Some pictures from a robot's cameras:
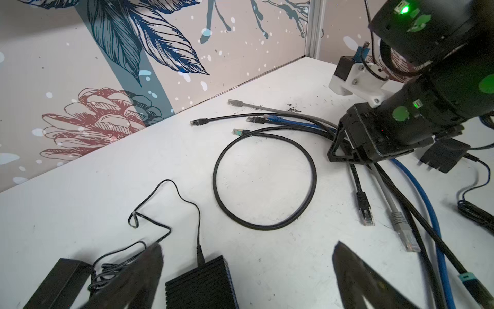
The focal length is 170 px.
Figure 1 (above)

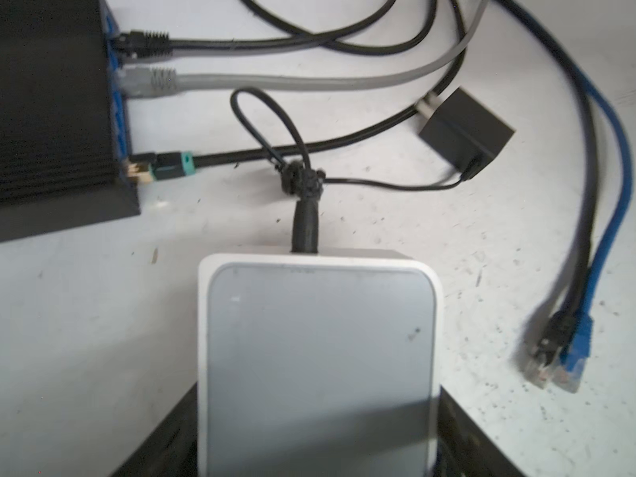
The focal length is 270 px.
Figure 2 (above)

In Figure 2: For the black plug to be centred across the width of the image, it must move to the left.
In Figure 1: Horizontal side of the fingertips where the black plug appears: right
